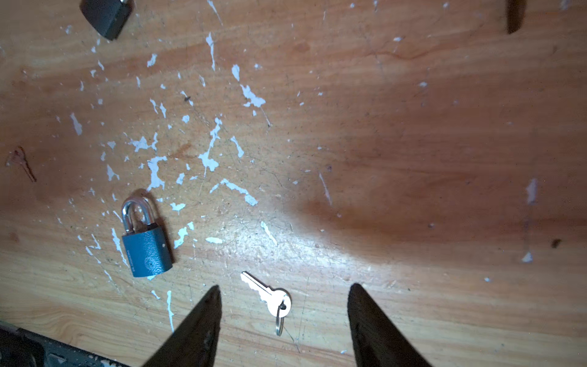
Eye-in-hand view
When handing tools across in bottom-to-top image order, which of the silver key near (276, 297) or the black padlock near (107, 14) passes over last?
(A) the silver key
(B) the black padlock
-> (B)
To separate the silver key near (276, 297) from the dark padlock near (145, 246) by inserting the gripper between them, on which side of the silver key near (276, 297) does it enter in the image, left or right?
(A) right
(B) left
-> (B)
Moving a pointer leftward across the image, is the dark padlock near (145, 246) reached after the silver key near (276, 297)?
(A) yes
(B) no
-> (A)
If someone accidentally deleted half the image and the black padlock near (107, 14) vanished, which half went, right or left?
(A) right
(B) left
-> (B)
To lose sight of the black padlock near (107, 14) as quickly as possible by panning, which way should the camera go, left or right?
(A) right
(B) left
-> (A)
